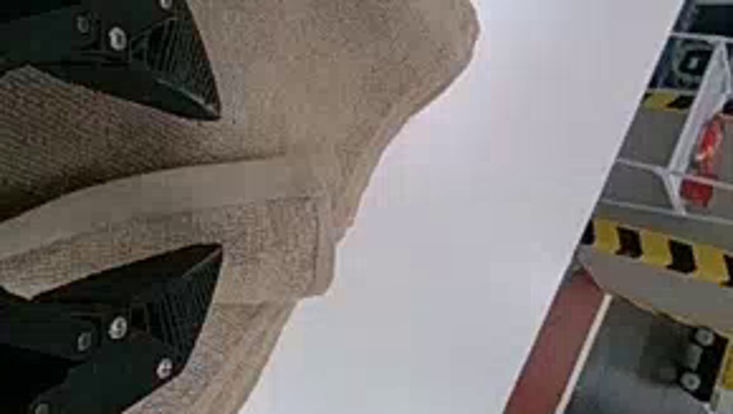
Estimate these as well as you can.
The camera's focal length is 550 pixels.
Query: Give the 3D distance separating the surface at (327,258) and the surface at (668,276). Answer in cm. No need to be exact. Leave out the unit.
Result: 216
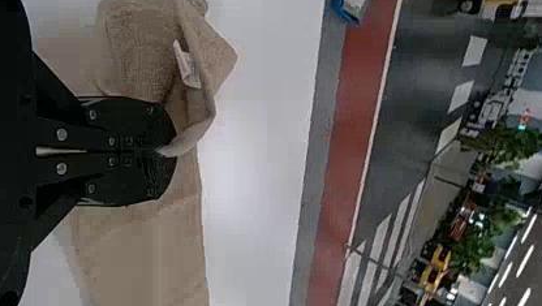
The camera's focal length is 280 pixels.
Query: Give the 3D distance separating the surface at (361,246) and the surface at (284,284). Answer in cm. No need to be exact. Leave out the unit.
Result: 383
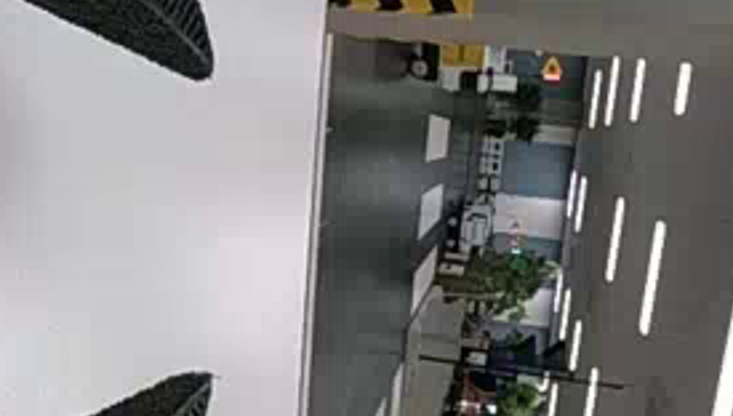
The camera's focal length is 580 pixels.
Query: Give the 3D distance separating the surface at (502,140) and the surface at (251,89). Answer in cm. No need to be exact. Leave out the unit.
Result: 984
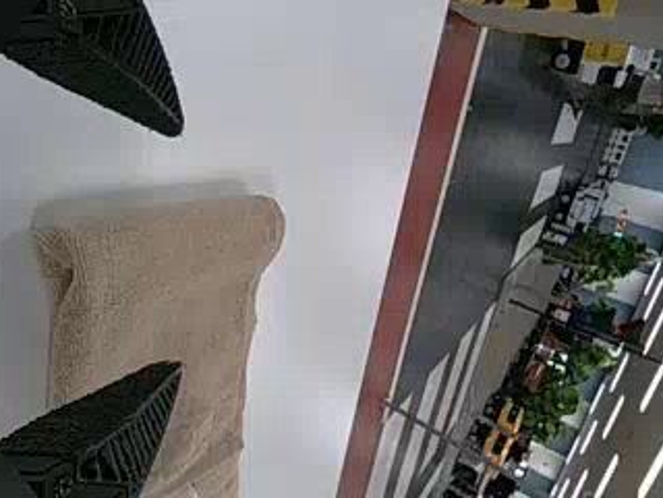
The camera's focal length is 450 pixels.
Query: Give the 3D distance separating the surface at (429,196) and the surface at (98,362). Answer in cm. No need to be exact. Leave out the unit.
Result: 297
